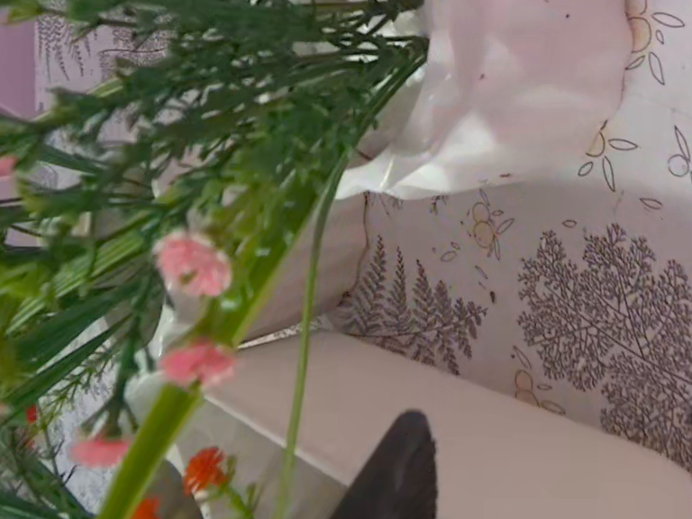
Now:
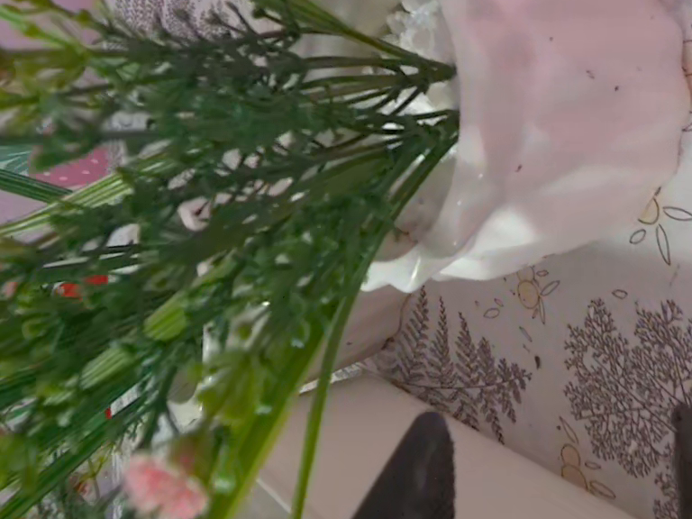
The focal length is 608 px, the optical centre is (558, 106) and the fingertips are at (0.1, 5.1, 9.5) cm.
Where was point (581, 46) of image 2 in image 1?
out of view
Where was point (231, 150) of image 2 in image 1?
[222, 48]
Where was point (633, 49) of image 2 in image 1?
out of view
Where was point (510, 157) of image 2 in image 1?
[474, 65]
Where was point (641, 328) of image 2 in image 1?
[589, 252]
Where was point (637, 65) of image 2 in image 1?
[586, 1]
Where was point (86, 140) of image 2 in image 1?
[108, 1]
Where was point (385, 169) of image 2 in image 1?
[361, 77]
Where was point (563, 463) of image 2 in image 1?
[517, 388]
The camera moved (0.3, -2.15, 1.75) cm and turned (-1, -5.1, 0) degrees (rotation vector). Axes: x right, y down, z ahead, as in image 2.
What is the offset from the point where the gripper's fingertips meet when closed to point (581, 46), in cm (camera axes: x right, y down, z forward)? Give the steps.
Match in image 1: out of view, so can't triangulate
Estimated depth ≈ 13.8 cm
Right of the camera = (x − centre x) × depth ÷ focal length = (581 − 558) × 13.8 ÷ 608 = 0.5 cm
Down from the camera = (y − centre y) × depth ÷ focal length = (46 − 106) × 13.8 ÷ 608 = -1.4 cm
From the fingertips = (right, down, depth) − fingertips = (0.5, -1.4, 13.8) − (0.1, 5.1, 9.5) = (0.4, -6.5, 4.3) cm
Would the fingertips close on that exact spot? no
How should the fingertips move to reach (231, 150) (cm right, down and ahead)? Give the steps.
Match in image 1: (222, 48)
Lens distortion: small
Without the rotation = (222, 48) rotated by (1, 5.1, 0) degrees = (289, 40)
Parallax in y = 40 − 150 = -110 px
Pixels from centre = 40 − 106 = -66 px
Depth = (focal length × move down − pixels from centre × move ahead) ÷ parallax = (608 × (-2.15) − (-66) × 1.75) ÷ (-110) = (-1307.2 − (-115.5)) ÷ (-110) = -1191.7 ÷ (-110) = 10.8 cm
Right of the camera = (x − centre x) × depth ÷ focal length = (231 − 558) × 10.8 ÷ 608 = -5.8 cm
Down from the camera = (y − centre y) × depth ÷ focal length = (150 − 106) × 10.8 ÷ 608 = 0.8 cm
From the fingertips = (right, down, depth) − fingertips = (-5.8, 0.8, 10.8) − (0.1, 5.1, 9.5) = (-5.9, -4.3, 1.3) cm
Would the fingertips close on that exact spot? no
